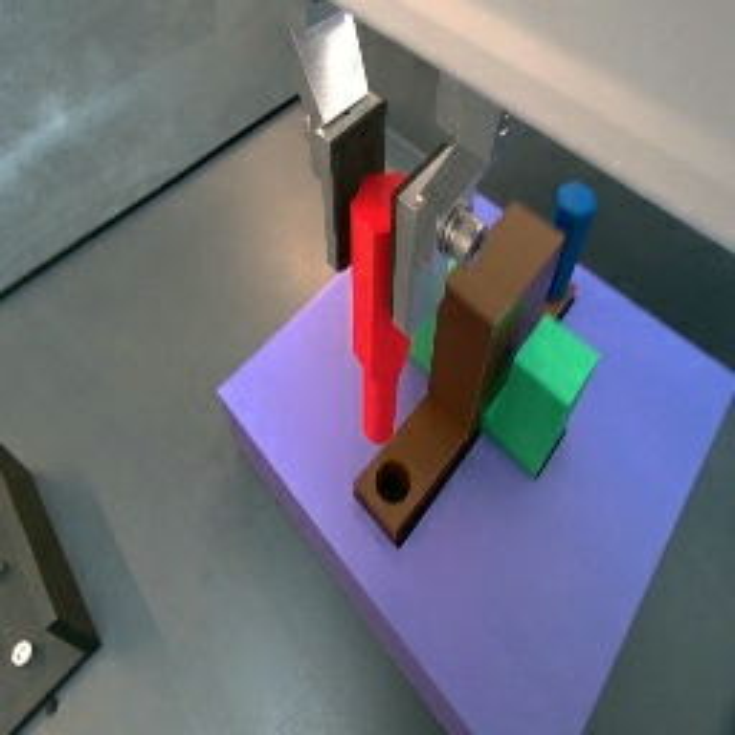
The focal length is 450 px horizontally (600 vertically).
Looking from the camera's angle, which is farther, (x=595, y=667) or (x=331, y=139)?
(x=595, y=667)

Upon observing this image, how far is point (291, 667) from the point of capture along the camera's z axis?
0.256 meters

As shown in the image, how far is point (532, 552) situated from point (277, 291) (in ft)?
0.838

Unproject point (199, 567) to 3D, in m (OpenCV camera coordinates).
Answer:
(-0.102, 0.096, 0.284)

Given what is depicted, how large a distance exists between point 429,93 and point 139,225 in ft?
0.991

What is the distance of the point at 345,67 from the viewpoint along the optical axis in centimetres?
12.7

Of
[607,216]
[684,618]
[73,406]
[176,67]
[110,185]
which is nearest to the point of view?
[684,618]

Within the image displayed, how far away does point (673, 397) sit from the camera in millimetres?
268

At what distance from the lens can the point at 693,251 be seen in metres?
0.328

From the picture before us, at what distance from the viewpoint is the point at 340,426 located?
265 millimetres

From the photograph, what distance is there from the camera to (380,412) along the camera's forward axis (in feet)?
0.665

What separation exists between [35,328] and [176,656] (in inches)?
9.93

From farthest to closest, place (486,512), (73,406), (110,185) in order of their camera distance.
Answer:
(110,185)
(73,406)
(486,512)

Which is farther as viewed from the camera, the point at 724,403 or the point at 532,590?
the point at 724,403

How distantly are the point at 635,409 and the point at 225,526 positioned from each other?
26.2cm

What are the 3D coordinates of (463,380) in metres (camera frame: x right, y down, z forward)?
(0.053, 0.005, 0.229)

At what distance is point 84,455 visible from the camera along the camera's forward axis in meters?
0.321

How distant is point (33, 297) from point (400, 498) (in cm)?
35.3

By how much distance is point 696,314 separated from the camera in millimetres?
342

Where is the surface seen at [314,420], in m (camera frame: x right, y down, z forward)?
(-0.027, 0.024, 0.267)

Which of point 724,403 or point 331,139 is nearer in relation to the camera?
point 331,139

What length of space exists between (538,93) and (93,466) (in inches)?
13.42

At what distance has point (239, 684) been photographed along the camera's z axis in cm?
25.3
